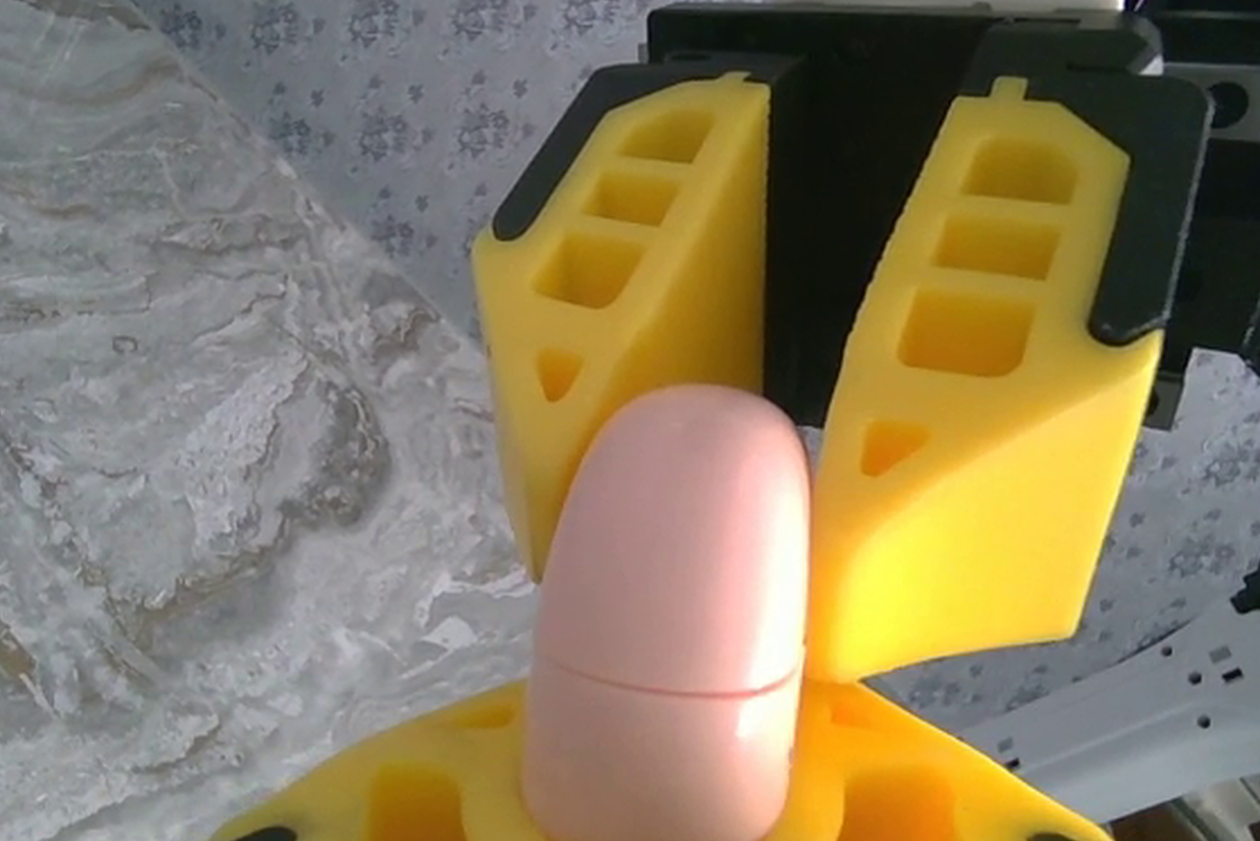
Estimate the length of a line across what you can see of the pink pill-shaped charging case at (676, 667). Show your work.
Real size: about 1.9 cm
Edges: (534, 651), (798, 682)
Size in the image = sqrt((798 - 534)^2 + (682 - 651)^2) = 266 px
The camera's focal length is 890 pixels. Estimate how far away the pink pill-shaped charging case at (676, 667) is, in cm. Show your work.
Distance = focal length * real size / size in the image = 890 * 1.9 / 266 = 6.4 cm
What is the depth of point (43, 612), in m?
0.361
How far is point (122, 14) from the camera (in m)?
0.612
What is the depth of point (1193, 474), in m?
0.694
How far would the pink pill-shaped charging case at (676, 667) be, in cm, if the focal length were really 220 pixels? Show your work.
Distance = focal length * real size / size in the image = 220 * 1.9 / 266 = 1.6 cm
